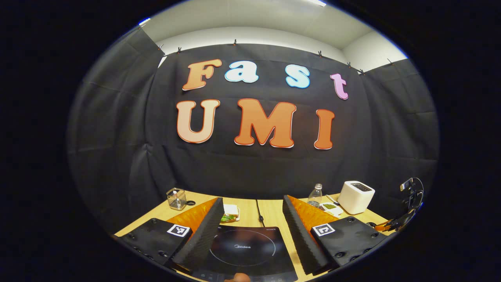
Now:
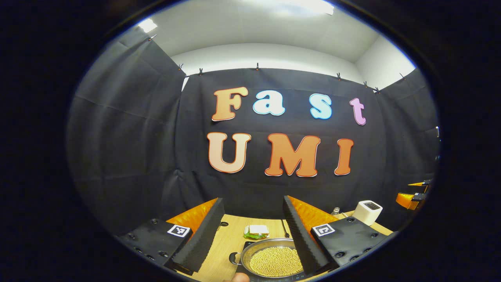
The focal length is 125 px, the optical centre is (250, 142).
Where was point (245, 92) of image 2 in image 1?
[218, 63]
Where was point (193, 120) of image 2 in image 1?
[165, 93]
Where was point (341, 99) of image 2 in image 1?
[320, 72]
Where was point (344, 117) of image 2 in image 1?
[323, 88]
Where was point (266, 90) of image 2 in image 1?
[241, 61]
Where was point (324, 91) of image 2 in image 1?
[302, 63]
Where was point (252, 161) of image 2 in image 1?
[221, 129]
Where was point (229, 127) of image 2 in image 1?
[198, 95]
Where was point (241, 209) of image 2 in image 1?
[211, 185]
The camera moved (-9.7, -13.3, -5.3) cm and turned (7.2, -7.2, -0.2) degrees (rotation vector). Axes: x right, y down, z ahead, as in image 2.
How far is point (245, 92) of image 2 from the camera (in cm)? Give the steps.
In image 1: (218, 63)
Lens distortion: too large to triangulate
Estimated depth ≈ 86.3 cm
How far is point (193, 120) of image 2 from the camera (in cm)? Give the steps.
In image 1: (165, 93)
Lens distortion: too large to triangulate
Estimated depth ≈ 88.6 cm
